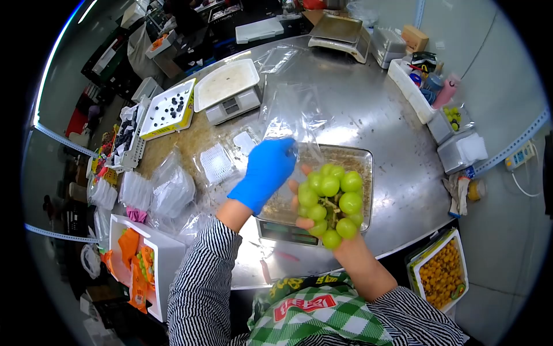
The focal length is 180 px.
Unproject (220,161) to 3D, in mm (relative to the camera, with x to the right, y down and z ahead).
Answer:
(-273, -53, 671)

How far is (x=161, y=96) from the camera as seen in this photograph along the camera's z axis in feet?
2.88

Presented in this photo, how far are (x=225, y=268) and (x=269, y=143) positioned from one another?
8.64 inches

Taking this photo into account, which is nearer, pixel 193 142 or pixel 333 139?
pixel 333 139

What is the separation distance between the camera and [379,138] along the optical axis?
24.22 inches

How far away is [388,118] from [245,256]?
778 mm

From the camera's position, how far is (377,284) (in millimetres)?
270

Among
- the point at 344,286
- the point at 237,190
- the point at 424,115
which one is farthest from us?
the point at 424,115

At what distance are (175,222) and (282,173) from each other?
643 millimetres

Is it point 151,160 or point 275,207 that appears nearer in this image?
point 275,207

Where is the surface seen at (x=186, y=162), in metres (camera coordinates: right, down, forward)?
(-0.476, -0.057, 0.725)

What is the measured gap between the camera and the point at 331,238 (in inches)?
9.43

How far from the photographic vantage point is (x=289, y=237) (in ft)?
1.77

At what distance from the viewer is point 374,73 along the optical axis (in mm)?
715

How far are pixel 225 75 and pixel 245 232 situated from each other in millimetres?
682

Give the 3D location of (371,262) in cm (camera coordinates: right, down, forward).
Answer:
(15.7, 16.7, 28.0)

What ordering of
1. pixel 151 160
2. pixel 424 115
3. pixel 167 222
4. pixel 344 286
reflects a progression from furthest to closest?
1. pixel 151 160
2. pixel 167 222
3. pixel 424 115
4. pixel 344 286

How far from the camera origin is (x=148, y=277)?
0.49 meters

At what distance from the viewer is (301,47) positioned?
821 mm

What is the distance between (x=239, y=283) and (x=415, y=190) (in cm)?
74.9

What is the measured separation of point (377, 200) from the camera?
22.01 inches

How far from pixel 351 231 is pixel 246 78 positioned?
2.236ft

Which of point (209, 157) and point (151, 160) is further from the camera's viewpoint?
point (151, 160)
